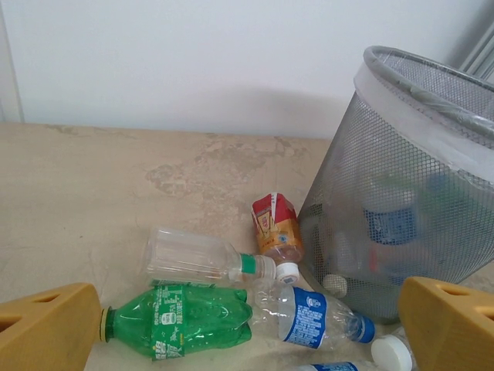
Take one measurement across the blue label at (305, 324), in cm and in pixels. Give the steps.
Actual size ≈ 5.8 cm
Edge pixels: (302, 345), (312, 292)
Size in the image = √((312 - 302)² + (345 - 292)²) = 54 px
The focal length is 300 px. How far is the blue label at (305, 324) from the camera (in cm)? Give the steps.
Depth = focal length · actual size / size in the image = 300 · 5.8 / 54 = 32.2 cm
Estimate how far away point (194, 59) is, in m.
0.564
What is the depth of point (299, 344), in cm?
33.4
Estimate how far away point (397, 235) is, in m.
0.302
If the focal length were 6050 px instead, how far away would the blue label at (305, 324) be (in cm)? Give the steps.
Depth = focal length · actual size / size in the image = 6050 · 5.8 / 54 = 649.8 cm
